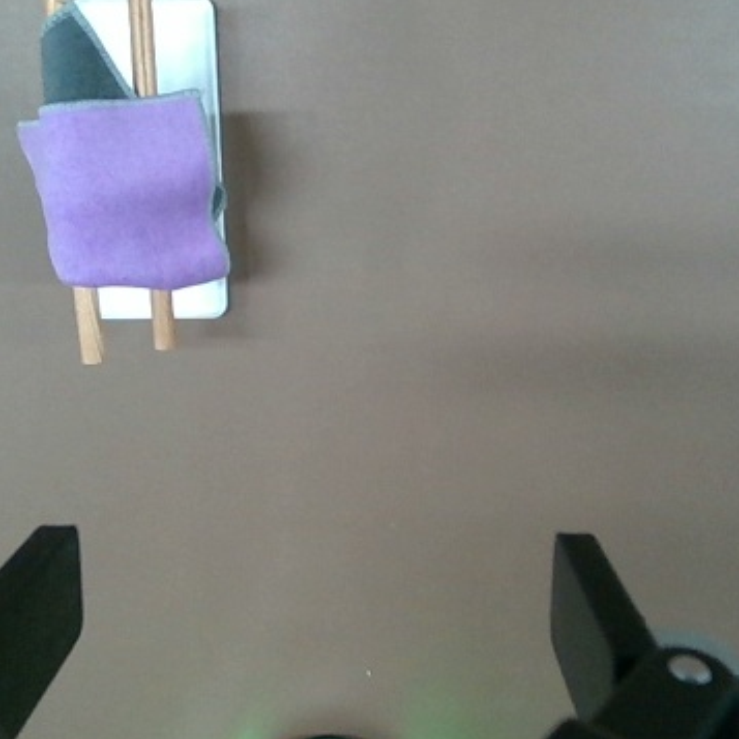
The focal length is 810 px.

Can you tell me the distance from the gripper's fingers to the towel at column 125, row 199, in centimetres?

approx. 36.4 cm

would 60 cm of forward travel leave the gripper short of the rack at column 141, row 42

no

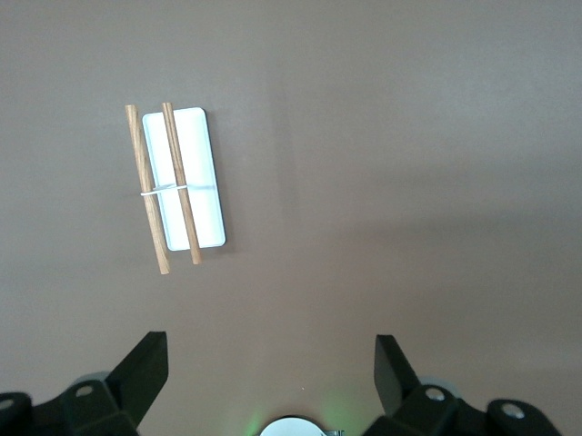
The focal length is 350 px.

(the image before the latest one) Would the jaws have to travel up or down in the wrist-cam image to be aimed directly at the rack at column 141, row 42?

up

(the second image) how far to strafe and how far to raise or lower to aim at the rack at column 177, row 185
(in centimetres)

16.1 cm left / 8.4 cm up

